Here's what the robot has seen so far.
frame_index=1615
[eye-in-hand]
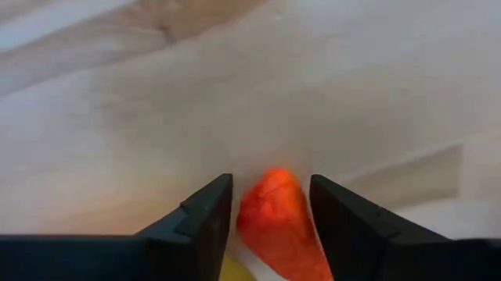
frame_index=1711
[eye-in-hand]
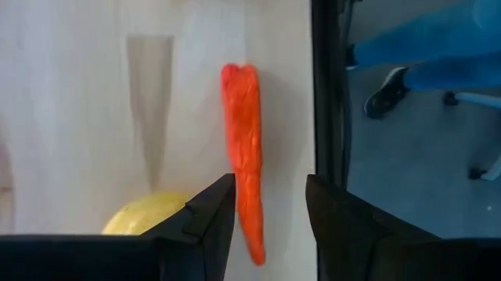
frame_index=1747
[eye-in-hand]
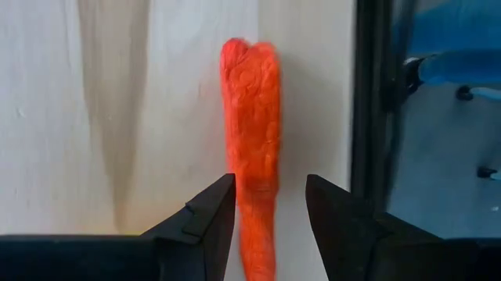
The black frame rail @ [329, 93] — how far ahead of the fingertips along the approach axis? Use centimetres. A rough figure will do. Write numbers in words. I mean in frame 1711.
Ten centimetres
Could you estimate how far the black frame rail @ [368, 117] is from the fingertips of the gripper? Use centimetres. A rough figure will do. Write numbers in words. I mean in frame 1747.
Seven centimetres
